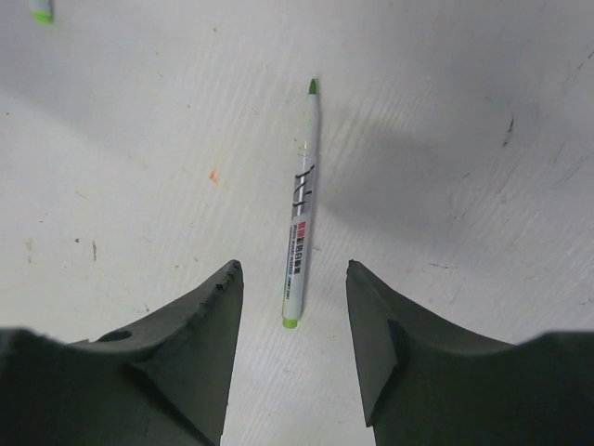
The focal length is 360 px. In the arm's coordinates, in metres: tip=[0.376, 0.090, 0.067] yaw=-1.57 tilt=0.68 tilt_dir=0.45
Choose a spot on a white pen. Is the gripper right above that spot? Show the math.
White pen: at (300, 232)
Spot straight below the gripper: (326, 234)
Gap right in the picture ≈ -0.015 m
Gap up in the picture ≈ 0.000 m
Picture right, in the arm's axes = (cos(yaw), sin(yaw)) = (cos(-1.57), sin(-1.57)) = (0.001, -1.000)
Picture up, in the arm's axes = (-sin(yaw), cos(yaw)) = (1.000, 0.001)
Move = gap right × picture right + gap up × picture up = -0.015 × (0.001, -1.000) + 0.000 × (1.000, 0.001) = (0.000, 0.015) m
New position = tip + move = (0.376, 0.090) + (0.000, 0.015) = (0.376, 0.105) m
Distance to move = √(0.000² + 0.015²) = 0.015 m
Lined up (within 0.02 m)? 0.015 < 0.02, so yes
